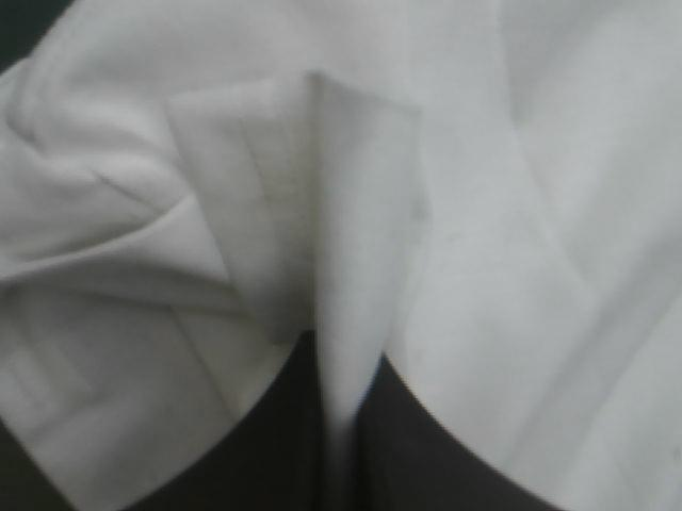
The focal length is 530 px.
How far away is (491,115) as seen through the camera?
144 millimetres

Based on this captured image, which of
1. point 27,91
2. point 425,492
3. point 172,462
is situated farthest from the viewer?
point 172,462

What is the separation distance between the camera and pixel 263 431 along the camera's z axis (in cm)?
7.7

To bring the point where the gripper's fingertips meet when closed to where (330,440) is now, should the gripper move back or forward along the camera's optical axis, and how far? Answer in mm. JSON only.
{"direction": "back", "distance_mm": 30}

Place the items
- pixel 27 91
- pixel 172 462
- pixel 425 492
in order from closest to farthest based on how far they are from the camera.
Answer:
pixel 425 492 < pixel 27 91 < pixel 172 462

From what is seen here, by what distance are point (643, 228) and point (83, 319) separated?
153mm

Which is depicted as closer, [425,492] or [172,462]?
[425,492]

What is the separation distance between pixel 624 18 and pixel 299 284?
0.115 meters

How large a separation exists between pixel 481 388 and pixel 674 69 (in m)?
0.104

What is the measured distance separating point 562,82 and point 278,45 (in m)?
0.078

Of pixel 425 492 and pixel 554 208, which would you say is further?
pixel 554 208

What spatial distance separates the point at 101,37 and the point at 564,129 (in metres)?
0.119

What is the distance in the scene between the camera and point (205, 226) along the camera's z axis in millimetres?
126

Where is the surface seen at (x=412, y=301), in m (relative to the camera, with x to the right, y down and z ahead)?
(0.021, 0.020, 0.142)

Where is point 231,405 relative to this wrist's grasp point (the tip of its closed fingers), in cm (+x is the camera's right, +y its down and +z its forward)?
(-2.9, 1.5, 2.1)

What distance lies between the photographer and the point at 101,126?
0.387ft

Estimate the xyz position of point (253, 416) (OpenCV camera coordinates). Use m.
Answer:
(-0.013, 0.029, 0.081)

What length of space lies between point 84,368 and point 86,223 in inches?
1.70

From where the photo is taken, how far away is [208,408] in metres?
0.143

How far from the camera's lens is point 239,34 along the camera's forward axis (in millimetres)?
124

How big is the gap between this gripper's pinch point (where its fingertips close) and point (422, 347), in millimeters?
32

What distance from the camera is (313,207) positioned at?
5.07 inches

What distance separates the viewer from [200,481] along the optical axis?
64 millimetres

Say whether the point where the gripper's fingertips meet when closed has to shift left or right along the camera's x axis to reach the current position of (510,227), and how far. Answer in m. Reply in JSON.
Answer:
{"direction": "right", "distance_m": 0.047}

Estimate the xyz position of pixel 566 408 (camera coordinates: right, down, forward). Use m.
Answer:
(0.067, 0.052, 0.155)

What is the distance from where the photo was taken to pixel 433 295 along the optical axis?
0.472ft

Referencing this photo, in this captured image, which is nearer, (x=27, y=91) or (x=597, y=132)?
(x=27, y=91)
